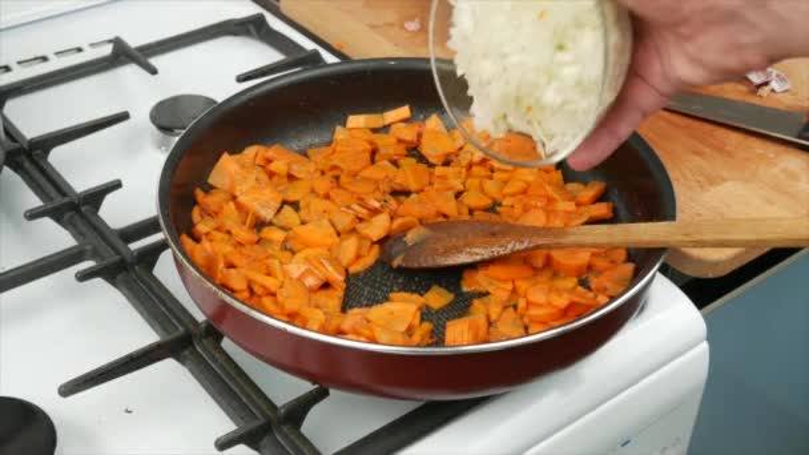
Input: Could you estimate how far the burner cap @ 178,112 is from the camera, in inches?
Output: 35.4 in.
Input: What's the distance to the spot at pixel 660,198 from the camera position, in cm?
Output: It's about 77.5 cm away.
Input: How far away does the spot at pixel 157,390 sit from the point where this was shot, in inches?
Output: Roughly 28.7 in from the viewpoint.
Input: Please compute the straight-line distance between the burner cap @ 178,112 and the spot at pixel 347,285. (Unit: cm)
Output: 19.3 cm
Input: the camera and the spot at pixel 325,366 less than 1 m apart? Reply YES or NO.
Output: YES.
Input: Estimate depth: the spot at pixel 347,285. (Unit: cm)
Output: The spot at pixel 347,285 sits about 78.5 cm away.
